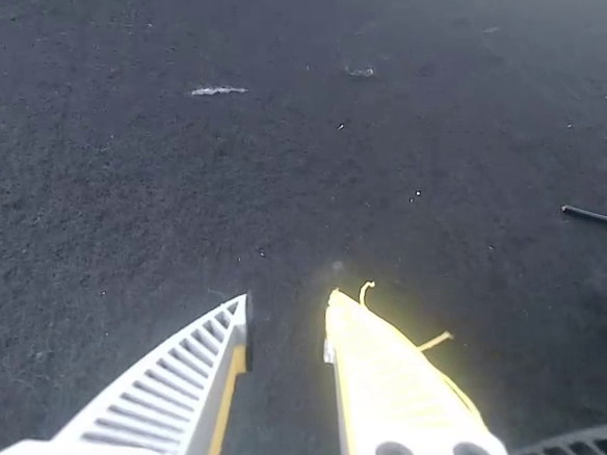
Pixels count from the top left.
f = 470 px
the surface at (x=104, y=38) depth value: 29.5 cm
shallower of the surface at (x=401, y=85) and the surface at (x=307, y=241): The surface at (x=307, y=241)
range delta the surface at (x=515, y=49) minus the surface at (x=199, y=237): 9.7 cm
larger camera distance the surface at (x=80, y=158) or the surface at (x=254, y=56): The surface at (x=254, y=56)
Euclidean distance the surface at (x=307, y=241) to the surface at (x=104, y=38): 18.9 cm
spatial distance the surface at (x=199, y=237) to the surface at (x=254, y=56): 13.6 cm
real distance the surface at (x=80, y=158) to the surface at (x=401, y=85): 19.2 cm
